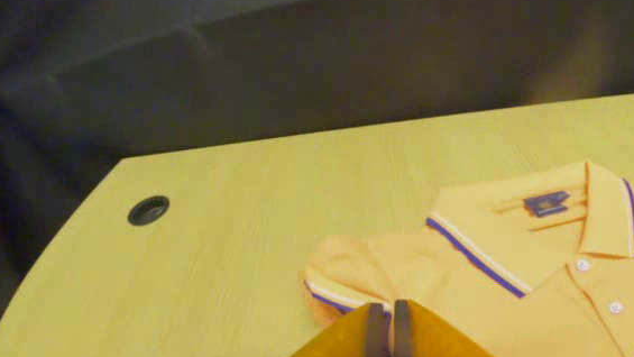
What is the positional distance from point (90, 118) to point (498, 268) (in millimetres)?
660

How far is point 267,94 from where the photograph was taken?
0.48 m

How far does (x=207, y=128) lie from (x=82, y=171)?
13.92 inches

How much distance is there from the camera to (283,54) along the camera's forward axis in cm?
43.8

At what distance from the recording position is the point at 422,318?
12.7 cm

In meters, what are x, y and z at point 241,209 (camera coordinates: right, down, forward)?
(-0.074, 0.034, 0.344)

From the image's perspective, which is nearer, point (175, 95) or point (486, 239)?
point (486, 239)

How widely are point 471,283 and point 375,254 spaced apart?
67 millimetres

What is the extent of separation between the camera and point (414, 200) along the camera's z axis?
11.78 inches

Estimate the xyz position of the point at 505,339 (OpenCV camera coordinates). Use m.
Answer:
(0.101, 0.109, 0.166)

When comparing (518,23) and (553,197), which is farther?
(518,23)

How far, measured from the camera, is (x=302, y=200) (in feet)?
1.10

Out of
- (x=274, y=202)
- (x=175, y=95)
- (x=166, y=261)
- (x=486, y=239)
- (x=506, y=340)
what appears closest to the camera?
(x=506, y=340)

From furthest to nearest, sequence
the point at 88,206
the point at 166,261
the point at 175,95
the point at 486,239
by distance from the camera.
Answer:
the point at 175,95
the point at 88,206
the point at 166,261
the point at 486,239

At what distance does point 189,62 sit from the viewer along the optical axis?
1.517 ft

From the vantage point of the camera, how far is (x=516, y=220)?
0.766 ft

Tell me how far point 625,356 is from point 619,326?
0.03 meters

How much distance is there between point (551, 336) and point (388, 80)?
38.0cm

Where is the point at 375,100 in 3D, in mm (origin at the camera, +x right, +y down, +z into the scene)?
(75, -117, 458)

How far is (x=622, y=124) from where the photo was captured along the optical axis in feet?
1.01

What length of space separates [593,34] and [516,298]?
42.5 cm

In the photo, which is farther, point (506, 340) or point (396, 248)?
point (396, 248)

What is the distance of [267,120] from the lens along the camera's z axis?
1.635 feet
